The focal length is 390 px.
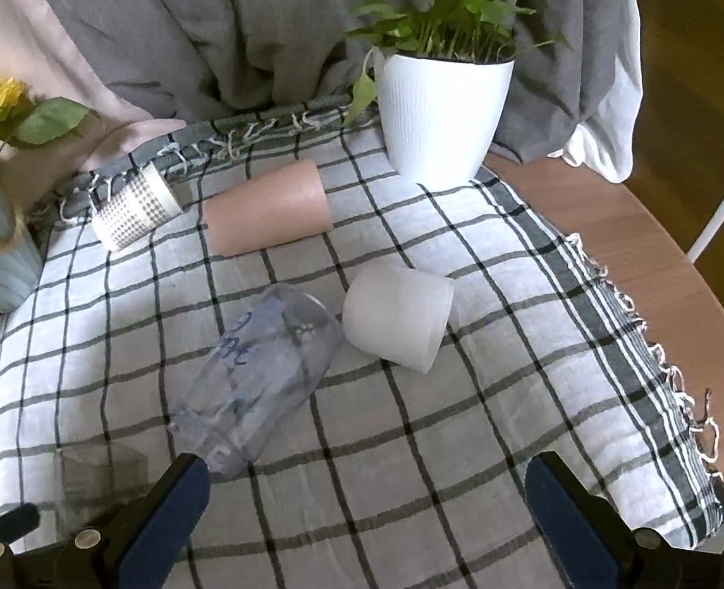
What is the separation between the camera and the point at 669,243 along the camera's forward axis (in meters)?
0.38

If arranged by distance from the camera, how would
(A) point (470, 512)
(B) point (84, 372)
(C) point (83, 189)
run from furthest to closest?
(C) point (83, 189) > (B) point (84, 372) > (A) point (470, 512)

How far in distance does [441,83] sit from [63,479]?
468 mm

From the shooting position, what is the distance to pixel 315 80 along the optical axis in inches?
17.42

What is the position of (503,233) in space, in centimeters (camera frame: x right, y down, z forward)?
(13.9, -6.3, 36.5)

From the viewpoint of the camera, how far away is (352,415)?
26.2cm

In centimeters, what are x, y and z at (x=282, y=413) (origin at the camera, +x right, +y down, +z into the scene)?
(-4.8, 7.1, 22.4)

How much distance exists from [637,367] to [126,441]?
0.43 meters

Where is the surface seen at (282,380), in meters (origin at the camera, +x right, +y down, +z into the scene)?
(-0.046, 0.049, 0.219)

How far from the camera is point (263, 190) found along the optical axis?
0.32 meters

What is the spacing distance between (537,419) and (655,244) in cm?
30.2

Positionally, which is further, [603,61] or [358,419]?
[603,61]

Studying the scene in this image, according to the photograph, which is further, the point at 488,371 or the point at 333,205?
the point at 333,205

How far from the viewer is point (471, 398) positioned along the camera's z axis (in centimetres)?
26.5

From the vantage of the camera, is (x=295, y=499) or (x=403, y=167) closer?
(x=295, y=499)

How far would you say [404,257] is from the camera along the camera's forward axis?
1.149ft

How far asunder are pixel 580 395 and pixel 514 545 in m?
0.13

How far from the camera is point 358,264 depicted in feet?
1.14

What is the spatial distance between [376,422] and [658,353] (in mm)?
264

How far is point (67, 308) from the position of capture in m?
0.34

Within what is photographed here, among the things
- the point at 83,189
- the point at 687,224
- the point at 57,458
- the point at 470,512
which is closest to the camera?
the point at 470,512

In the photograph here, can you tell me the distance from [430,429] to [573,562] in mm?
191

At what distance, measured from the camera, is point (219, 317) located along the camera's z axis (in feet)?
1.04
